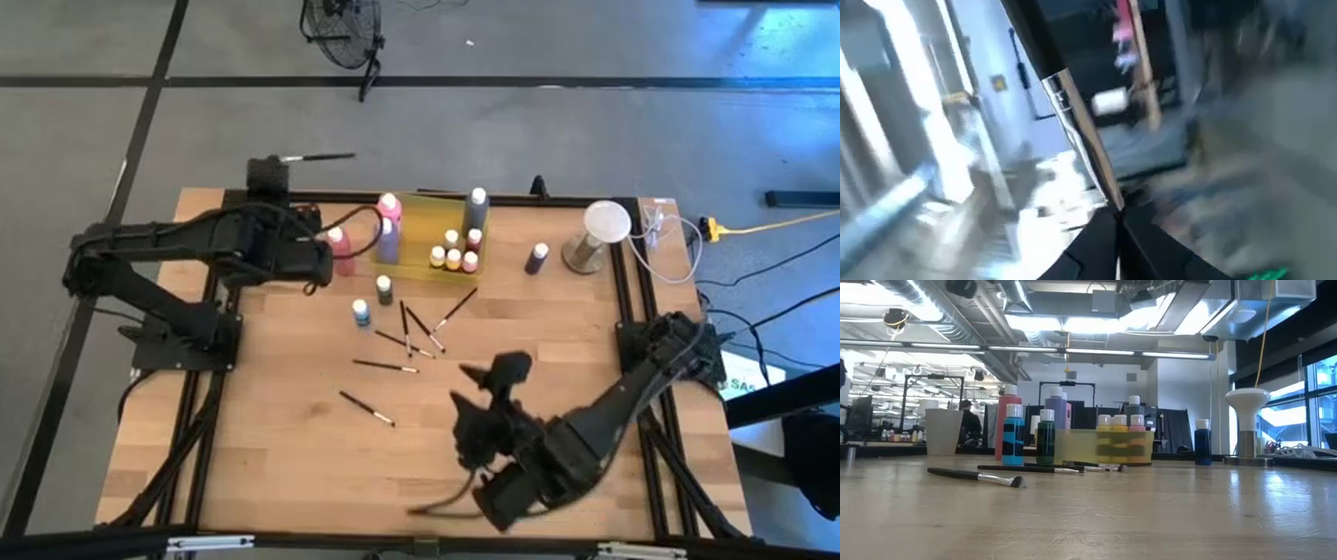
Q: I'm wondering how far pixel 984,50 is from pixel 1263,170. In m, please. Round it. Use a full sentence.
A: In the real scene, pixel 1263,170 and pixel 984,50 are separated by 2.7 m, point to point.
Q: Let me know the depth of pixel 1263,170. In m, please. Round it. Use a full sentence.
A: From the lens, pixel 1263,170 is about 3.0 m away.
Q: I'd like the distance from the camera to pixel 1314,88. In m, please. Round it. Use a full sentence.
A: By my estimate, pixel 1314,88 is 2.1 m from the camera.
